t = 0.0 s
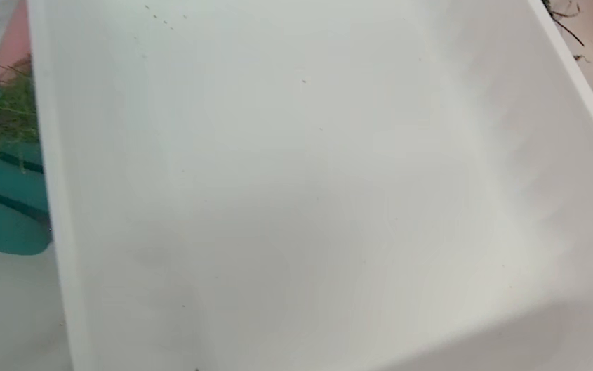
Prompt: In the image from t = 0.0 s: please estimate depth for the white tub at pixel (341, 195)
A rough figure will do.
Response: About 29 centimeters

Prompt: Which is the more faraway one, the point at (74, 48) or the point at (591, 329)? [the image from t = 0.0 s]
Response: The point at (74, 48)

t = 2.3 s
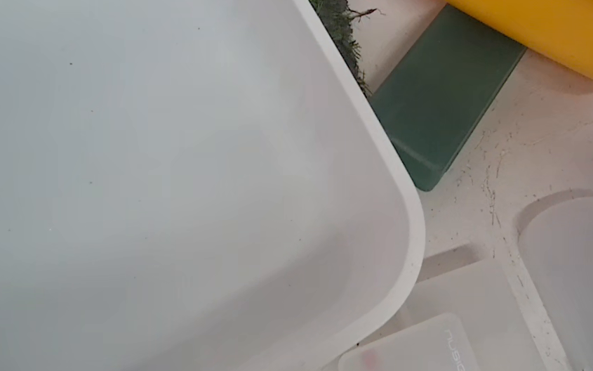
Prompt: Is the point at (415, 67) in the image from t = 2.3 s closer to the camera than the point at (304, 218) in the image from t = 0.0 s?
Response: No

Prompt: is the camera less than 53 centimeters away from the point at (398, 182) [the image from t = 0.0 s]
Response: Yes

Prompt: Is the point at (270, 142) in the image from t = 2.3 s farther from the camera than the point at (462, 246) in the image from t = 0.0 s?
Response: Yes

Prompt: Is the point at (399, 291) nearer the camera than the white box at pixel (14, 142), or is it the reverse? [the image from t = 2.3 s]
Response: The point at (399, 291)

